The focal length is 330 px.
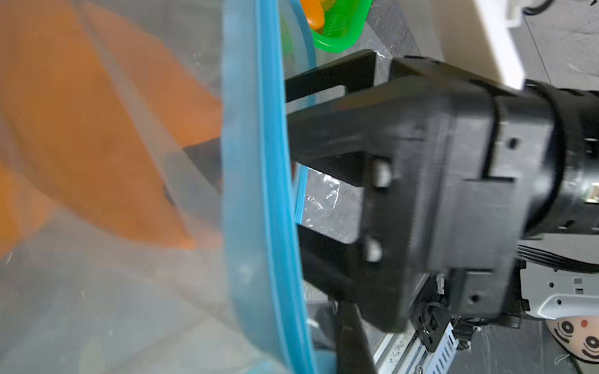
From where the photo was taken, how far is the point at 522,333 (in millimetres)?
674

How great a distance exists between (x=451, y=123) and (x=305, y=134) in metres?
0.037

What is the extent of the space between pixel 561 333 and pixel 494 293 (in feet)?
2.868

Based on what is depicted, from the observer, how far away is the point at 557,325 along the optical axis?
730 millimetres

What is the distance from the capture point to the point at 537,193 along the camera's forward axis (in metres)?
0.099

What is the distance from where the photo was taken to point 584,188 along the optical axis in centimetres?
10.0

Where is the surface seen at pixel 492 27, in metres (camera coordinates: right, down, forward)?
(0.058, -0.044, 0.088)

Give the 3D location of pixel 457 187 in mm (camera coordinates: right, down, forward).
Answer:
(41, 0, 83)

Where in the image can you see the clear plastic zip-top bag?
[69, 267]

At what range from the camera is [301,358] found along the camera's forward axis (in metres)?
0.075

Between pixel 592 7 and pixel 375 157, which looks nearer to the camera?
pixel 375 157

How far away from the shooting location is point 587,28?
0.486 meters

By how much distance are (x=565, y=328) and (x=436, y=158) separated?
91.0 centimetres

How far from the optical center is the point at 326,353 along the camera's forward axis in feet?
0.264

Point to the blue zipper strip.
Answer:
(254, 114)

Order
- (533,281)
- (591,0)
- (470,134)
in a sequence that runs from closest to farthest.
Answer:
(470,134) < (533,281) < (591,0)

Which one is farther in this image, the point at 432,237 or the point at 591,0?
the point at 591,0

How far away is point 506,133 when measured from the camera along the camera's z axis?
7.9cm
